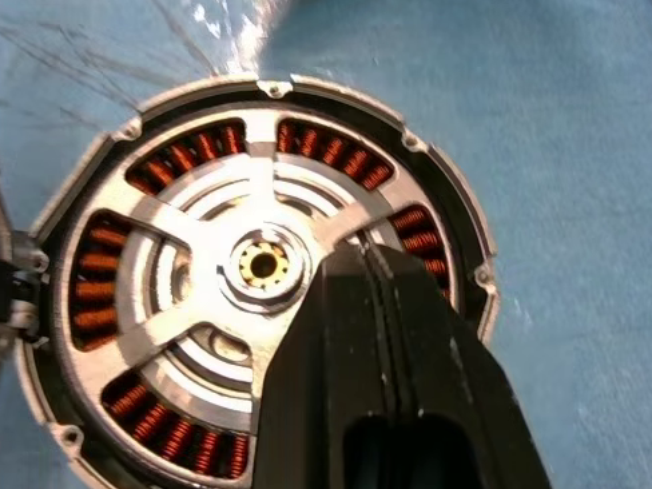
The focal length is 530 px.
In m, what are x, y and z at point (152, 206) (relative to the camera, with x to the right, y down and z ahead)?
(-0.037, -0.008, 0.113)

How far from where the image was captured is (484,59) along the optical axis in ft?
0.55

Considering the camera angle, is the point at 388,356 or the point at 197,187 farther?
the point at 197,187

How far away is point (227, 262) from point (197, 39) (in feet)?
0.30

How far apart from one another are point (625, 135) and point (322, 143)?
0.326 ft

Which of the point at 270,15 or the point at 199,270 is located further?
the point at 270,15

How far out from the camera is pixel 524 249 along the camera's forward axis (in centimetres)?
14.2

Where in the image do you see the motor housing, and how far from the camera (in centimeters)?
(262,298), 10.5 centimeters

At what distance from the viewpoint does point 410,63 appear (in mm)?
164

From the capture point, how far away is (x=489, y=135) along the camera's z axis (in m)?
0.15

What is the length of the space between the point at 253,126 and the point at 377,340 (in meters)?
0.07

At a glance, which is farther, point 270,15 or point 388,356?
point 270,15

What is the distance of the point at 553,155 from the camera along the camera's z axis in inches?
6.06

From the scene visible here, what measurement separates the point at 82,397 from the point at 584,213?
13.3cm

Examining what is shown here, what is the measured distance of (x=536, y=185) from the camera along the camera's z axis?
15.0 centimetres

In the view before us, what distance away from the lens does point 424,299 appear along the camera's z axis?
0.251 feet

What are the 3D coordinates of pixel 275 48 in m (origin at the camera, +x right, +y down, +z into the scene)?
(-0.016, -0.062, 0.165)

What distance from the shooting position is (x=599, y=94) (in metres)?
0.16
